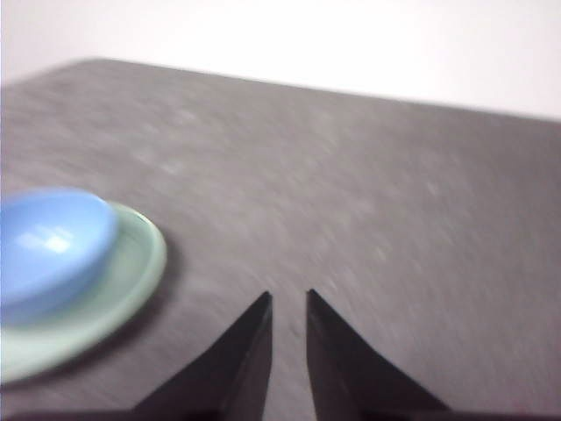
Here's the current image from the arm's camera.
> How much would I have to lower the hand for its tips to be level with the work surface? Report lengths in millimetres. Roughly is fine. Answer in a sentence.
To bring its tips level with the work surface, the hand must descend 156 mm.
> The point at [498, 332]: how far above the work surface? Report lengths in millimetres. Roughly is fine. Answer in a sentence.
Relative to the work surface, the height of the point at [498, 332] is 0 mm.
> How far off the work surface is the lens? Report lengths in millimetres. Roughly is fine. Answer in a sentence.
The camera is 252 mm above the work surface.
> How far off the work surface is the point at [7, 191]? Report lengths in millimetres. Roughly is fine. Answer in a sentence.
Measured up from the work surface, the point at [7, 191] is at 0 mm.
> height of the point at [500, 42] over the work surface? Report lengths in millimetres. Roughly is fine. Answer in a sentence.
Relative to the work surface, the height of the point at [500, 42] is 107 mm.
